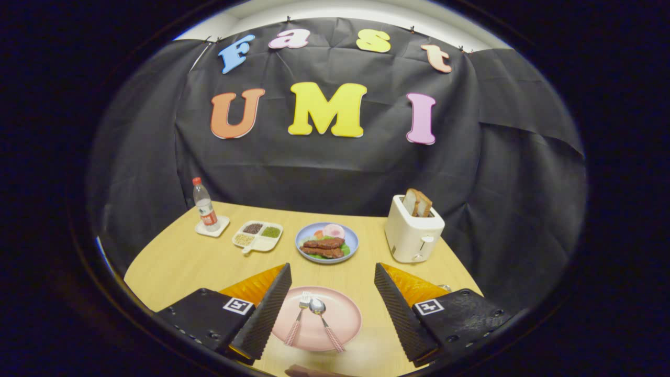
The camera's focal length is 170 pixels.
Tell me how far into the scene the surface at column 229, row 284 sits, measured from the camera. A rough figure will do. Approximately 30 cm.
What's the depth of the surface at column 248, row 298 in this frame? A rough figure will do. The camera is 7 cm from the surface at column 248, row 298.
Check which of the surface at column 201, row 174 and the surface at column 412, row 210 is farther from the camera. Farther: the surface at column 201, row 174
